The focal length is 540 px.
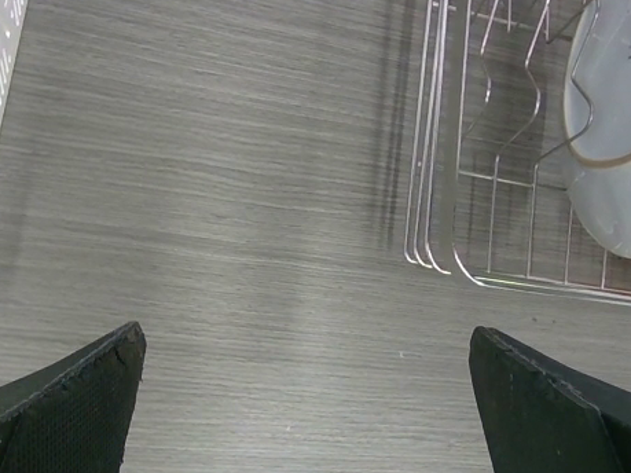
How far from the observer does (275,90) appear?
0.36 meters

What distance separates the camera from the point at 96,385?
11.5 cm

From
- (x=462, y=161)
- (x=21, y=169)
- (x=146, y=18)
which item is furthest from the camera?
(x=462, y=161)

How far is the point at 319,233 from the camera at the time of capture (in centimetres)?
35.0

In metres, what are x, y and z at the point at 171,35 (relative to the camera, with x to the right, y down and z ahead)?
(-0.090, -0.125, 0.345)

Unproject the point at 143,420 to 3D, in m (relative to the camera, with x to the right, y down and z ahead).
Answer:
(-0.102, 0.108, 0.313)

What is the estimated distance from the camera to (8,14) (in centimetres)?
30.6

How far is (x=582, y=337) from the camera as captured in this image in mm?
384

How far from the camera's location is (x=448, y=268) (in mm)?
367

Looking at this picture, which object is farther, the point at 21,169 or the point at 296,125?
the point at 296,125

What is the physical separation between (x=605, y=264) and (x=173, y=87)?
0.33 m

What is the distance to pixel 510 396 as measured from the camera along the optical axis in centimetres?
11.7

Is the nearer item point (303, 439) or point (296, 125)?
point (303, 439)

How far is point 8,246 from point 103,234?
0.05m

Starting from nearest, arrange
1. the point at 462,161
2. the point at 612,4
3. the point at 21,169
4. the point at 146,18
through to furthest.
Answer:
the point at 612,4 → the point at 21,169 → the point at 146,18 → the point at 462,161

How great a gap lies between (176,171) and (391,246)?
0.477ft

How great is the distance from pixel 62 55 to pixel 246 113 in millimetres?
113

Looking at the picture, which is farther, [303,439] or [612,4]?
[303,439]

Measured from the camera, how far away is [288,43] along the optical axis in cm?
36.2

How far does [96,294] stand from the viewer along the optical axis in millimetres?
316

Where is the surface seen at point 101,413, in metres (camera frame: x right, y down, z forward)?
(-0.047, 0.039, 0.116)

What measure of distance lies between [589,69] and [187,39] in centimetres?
23.7

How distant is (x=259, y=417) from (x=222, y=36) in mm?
241
